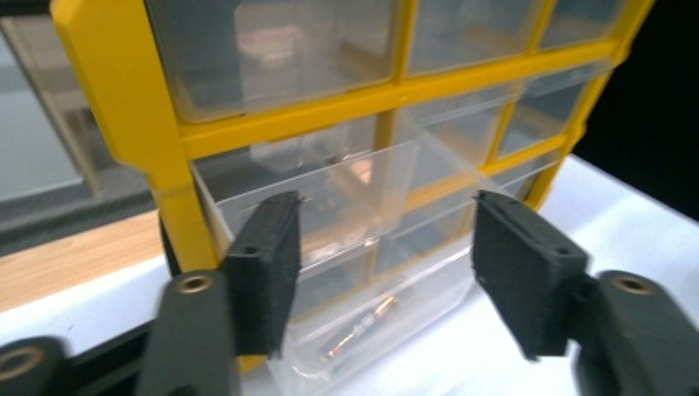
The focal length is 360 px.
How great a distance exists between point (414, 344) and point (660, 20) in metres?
0.866

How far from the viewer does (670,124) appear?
29.39 inches

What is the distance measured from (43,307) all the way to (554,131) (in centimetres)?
50.8

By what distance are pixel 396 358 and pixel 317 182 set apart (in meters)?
0.196

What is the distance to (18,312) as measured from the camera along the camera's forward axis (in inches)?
12.21

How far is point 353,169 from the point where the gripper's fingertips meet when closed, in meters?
0.082

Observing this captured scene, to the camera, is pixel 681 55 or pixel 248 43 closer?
pixel 248 43

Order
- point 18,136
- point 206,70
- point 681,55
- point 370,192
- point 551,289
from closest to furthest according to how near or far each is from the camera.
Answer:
point 551,289, point 206,70, point 370,192, point 681,55, point 18,136

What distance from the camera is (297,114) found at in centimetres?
17.3

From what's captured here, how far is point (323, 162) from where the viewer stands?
0.716ft

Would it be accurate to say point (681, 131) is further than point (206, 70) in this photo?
Yes

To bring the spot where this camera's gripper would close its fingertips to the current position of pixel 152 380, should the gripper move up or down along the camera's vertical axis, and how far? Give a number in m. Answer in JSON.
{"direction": "down", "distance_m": 0.017}

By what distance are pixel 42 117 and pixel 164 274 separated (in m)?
1.241

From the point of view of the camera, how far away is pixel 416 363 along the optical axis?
0.301 m

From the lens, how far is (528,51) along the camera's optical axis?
25.3 centimetres

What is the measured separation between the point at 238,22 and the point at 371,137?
4.33 inches

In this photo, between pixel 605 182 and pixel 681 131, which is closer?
pixel 605 182

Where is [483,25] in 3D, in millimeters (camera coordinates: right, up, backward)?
(82, 106, -218)

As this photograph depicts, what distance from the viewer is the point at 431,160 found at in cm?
20.7

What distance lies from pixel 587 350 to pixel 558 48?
0.915ft

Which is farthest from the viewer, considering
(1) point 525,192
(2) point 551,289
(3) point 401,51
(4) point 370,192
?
(1) point 525,192

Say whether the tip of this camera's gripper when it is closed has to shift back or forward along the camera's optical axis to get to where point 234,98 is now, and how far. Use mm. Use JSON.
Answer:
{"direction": "forward", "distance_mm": 44}

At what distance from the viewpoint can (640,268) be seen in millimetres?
399

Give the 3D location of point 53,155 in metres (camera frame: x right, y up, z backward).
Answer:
(-1.057, 0.151, -1.266)

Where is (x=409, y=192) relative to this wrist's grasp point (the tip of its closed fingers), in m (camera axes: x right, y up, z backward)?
(0.029, 0.011, -0.118)

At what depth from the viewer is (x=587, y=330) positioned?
0.066 meters

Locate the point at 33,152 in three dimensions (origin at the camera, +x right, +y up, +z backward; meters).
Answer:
(-1.092, 0.158, -1.226)
